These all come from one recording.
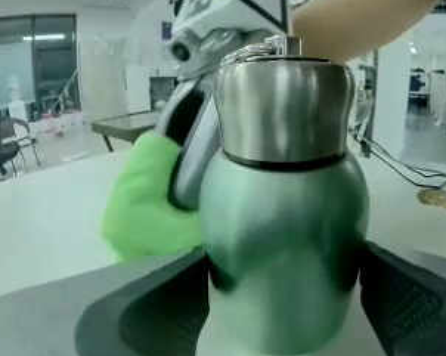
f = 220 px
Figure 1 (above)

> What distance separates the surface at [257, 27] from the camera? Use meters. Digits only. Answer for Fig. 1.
0.13
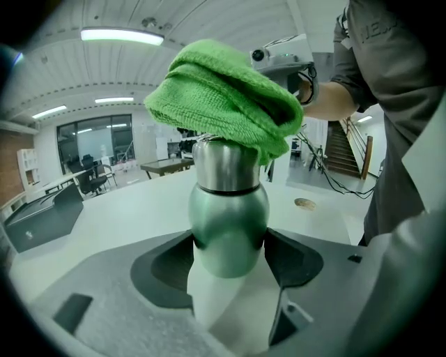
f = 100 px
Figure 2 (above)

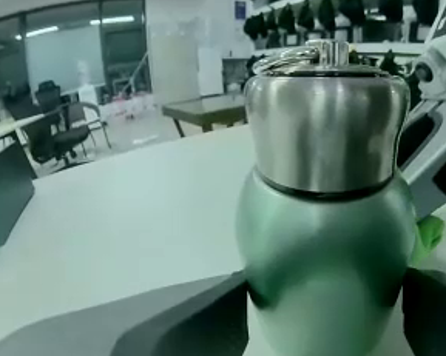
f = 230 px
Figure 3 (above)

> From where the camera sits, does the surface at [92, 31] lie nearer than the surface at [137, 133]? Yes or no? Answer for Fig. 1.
no
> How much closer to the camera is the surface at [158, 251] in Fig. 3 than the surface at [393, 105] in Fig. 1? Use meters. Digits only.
1.05
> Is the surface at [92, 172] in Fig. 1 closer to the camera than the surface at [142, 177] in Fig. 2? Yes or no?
yes
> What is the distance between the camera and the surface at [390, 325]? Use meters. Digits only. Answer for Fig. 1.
0.09
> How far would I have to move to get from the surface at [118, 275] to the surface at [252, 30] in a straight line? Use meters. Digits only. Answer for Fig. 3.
2.49
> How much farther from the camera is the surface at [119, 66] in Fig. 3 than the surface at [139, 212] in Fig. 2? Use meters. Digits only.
4.63
